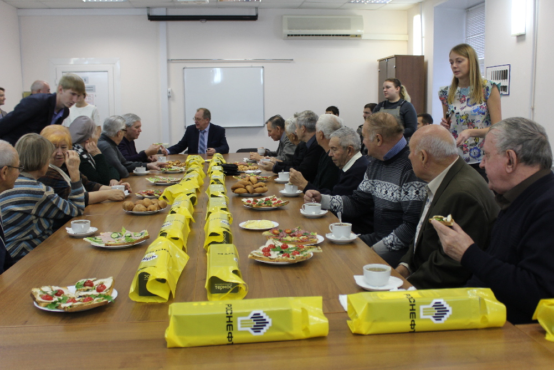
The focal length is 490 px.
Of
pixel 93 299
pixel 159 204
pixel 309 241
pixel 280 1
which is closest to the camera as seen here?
pixel 93 299

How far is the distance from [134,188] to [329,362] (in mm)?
3100

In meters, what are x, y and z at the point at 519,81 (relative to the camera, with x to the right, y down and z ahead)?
(2.93, -1.24, 5.89)

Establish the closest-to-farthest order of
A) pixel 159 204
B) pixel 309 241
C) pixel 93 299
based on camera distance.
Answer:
pixel 93 299
pixel 309 241
pixel 159 204

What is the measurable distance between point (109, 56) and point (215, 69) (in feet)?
6.29

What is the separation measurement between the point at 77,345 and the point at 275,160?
432 cm

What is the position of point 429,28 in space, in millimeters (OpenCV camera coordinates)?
(2586, -2656, 8305)

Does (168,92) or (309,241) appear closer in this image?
(309,241)

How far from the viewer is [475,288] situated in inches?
54.0

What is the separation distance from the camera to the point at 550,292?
149cm

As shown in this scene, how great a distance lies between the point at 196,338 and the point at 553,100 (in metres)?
5.33

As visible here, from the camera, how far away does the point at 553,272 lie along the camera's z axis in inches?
58.7

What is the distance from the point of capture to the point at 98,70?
8852mm

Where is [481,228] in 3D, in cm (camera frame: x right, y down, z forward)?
(84, 18, 200)

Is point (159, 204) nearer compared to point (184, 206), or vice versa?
point (184, 206)

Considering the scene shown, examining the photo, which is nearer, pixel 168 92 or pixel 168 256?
pixel 168 256

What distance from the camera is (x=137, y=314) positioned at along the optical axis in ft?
4.78

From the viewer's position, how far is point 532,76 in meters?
5.66

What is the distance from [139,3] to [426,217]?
755cm

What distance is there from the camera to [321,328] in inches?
49.4

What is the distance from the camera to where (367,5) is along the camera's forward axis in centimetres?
879

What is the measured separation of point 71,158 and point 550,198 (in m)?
2.62

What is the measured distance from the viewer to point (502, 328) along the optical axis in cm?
132
